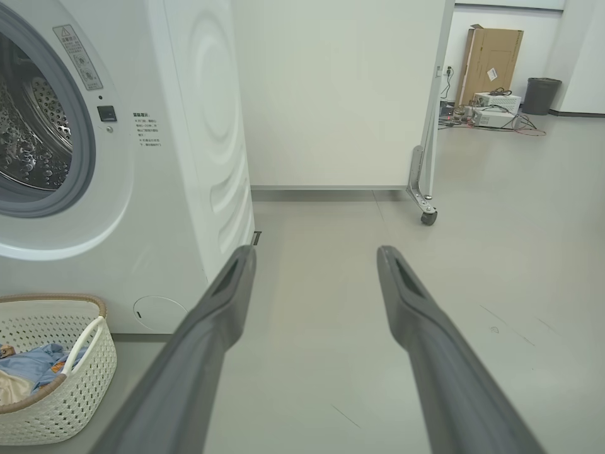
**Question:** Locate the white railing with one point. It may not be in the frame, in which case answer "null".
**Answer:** null

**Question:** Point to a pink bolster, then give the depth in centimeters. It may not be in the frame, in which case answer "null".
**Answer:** null

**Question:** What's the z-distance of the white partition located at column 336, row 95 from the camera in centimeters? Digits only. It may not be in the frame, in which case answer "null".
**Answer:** 103.1

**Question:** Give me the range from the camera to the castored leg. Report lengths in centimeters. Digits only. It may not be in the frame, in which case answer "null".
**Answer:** 114.9

